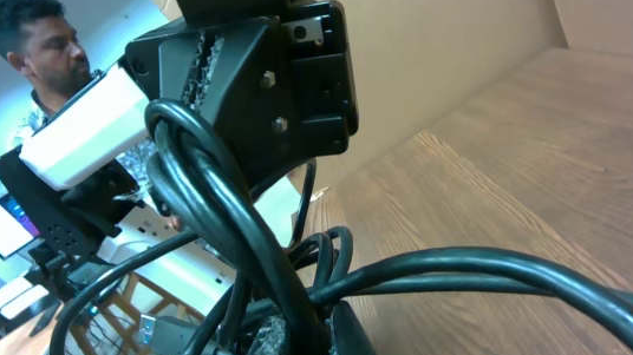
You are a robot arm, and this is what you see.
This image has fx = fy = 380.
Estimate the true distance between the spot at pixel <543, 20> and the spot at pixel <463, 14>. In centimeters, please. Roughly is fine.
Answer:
21 centimeters
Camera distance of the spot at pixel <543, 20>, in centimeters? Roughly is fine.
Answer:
92 centimeters
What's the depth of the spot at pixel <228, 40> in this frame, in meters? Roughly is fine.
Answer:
0.15 meters
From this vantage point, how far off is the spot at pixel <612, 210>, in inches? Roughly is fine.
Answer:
19 inches
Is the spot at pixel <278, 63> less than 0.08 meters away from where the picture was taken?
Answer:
no
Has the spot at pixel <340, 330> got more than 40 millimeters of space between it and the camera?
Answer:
yes
